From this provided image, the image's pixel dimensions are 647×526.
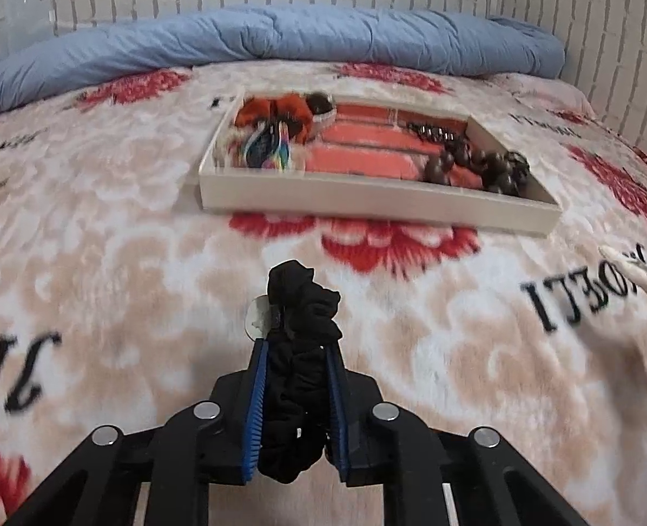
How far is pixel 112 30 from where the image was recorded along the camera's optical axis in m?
0.597

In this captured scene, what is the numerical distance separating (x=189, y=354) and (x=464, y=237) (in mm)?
223

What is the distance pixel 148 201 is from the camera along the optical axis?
0.827 ft

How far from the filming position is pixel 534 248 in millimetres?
265

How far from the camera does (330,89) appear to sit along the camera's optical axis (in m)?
0.524

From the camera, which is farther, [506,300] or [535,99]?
[535,99]

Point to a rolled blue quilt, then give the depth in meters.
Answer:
(272, 40), 0.682 meters

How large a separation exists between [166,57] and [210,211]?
65.8cm

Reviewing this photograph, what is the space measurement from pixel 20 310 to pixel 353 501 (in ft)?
0.758

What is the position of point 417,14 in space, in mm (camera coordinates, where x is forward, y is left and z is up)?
(806, -312, 771)

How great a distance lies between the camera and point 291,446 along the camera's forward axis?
92 millimetres

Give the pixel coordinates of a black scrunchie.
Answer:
(300, 311)

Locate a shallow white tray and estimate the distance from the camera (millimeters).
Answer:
(370,197), 246 millimeters

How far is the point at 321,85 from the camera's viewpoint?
0.545 metres

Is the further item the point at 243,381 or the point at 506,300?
the point at 506,300

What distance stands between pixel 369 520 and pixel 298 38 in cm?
88.6

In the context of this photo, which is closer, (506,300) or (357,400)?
(357,400)

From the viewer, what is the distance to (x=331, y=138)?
366mm

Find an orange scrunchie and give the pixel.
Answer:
(272, 117)

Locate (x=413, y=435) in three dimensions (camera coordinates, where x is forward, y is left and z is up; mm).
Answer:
(68, -21, -39)

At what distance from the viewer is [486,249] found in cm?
25.4

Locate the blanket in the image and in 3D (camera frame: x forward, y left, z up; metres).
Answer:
(78, 257), at (0.195, 0.177, 0.004)
